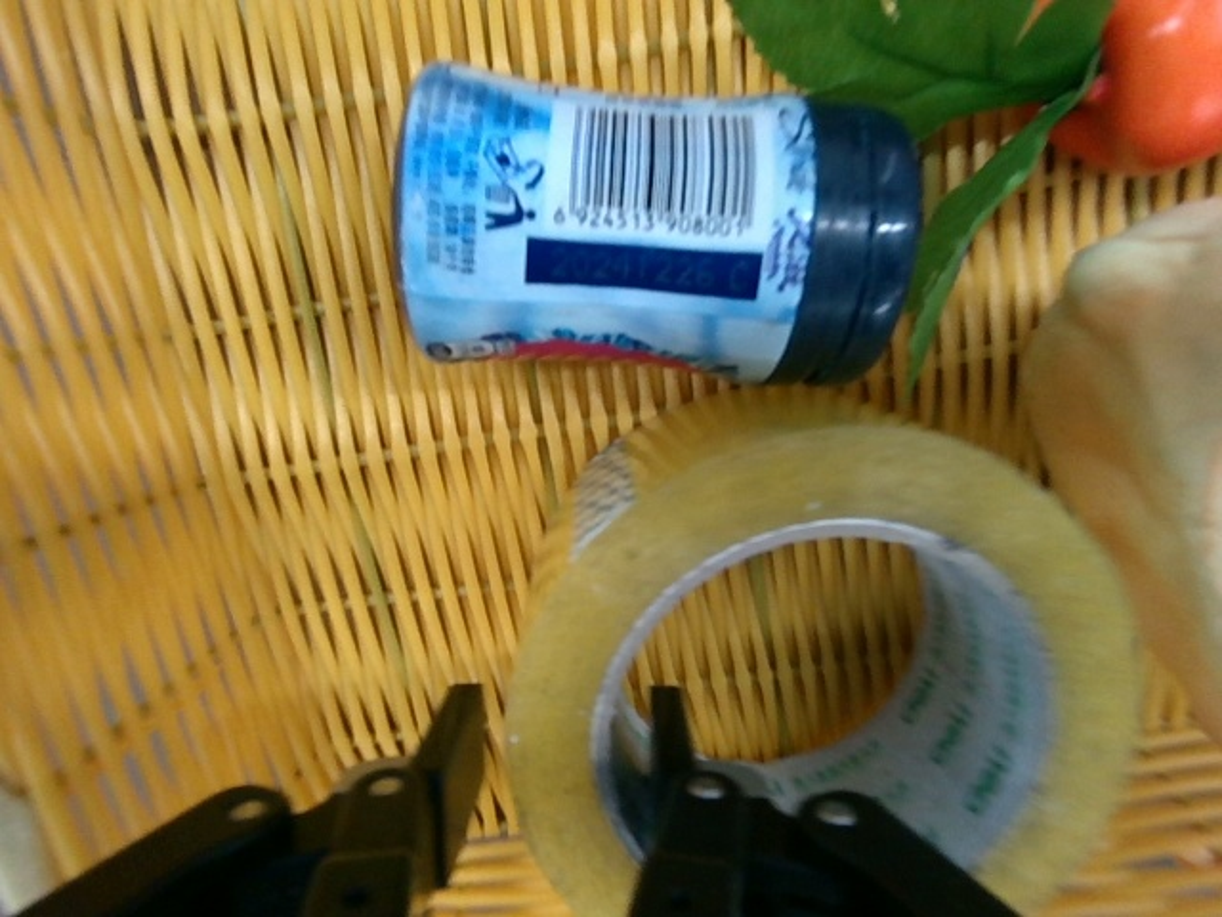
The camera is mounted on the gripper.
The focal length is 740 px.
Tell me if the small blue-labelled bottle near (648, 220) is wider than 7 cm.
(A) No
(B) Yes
(A) No
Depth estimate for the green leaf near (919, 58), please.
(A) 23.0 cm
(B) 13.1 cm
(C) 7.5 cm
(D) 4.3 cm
(B) 13.1 cm
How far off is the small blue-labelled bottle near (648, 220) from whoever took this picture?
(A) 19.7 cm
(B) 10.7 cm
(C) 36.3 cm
(B) 10.7 cm
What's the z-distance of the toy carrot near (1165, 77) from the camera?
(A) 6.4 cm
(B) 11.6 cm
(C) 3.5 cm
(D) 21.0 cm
(B) 11.6 cm
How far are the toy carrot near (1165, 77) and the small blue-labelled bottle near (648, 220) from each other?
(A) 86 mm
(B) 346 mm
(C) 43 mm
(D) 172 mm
(A) 86 mm
